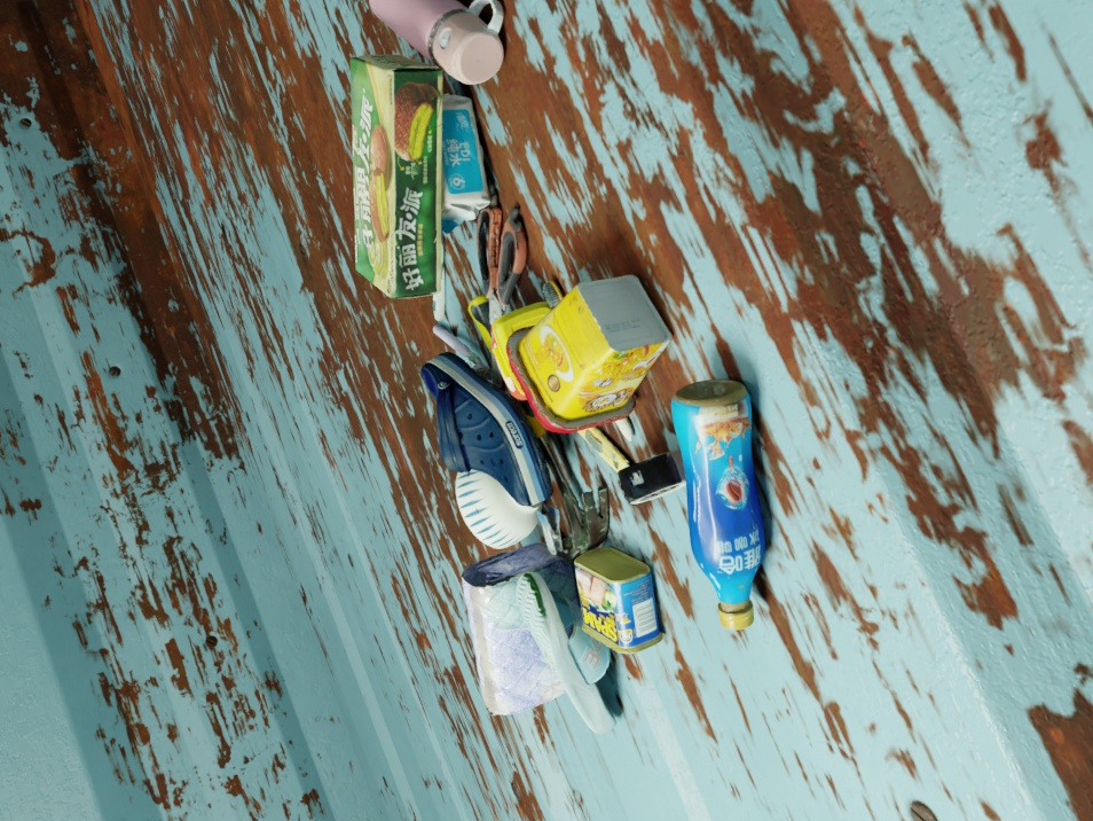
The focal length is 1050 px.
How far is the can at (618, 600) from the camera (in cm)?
113.2
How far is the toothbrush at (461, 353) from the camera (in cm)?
133.3
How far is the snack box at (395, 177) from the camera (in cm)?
112.4
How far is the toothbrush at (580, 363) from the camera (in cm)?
107.1
